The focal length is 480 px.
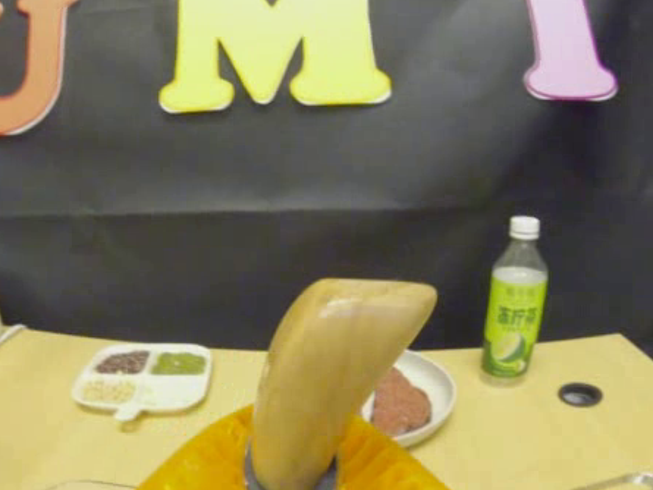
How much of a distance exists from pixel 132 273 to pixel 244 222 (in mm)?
211

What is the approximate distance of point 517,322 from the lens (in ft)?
1.655

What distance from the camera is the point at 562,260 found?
0.775m

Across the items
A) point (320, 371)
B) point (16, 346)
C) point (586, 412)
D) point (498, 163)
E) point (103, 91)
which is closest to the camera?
point (320, 371)

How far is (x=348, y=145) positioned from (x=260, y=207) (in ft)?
0.577

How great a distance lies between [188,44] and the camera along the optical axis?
66.5cm

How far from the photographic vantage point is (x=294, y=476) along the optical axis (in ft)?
0.318

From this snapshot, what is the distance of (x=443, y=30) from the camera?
2.263ft

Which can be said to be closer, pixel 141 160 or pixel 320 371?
pixel 320 371

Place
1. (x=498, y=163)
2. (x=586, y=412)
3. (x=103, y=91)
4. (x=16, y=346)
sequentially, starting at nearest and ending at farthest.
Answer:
(x=586, y=412) < (x=16, y=346) < (x=103, y=91) < (x=498, y=163)

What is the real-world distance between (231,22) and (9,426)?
72.0 centimetres

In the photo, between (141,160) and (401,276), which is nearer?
(141,160)

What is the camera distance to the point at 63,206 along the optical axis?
691mm

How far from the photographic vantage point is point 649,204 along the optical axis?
74.4 cm

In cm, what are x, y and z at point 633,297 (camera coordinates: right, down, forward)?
(61.0, 12.4, 78.9)

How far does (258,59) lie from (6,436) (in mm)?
688

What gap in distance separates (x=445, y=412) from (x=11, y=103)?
83.0 centimetres

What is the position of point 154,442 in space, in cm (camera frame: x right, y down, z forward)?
(-17.0, 23.3, 42.4)

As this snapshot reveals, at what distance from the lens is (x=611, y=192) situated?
74.6cm

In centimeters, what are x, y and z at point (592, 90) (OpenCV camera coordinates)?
(47.8, -29.9, 69.9)

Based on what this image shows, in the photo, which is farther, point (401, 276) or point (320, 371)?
point (401, 276)

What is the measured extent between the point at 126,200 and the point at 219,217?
0.509 feet

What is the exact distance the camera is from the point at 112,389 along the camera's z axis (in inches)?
19.51
